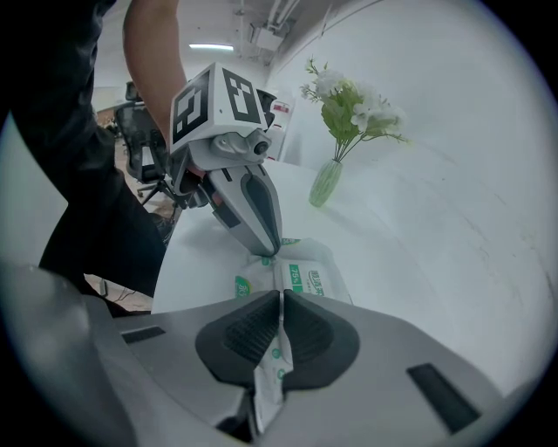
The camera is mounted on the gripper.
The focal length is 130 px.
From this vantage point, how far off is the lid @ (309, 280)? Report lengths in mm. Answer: Approx. 139 mm.
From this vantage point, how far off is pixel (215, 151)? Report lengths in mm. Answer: Approx. 101 mm.
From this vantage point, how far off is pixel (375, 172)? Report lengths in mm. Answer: Approx. 472 mm.
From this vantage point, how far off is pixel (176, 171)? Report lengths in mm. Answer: Approx. 100 mm.
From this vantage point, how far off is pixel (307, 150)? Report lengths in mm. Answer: Approx. 1056 mm.
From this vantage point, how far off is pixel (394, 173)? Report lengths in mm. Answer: Approx. 392 mm.
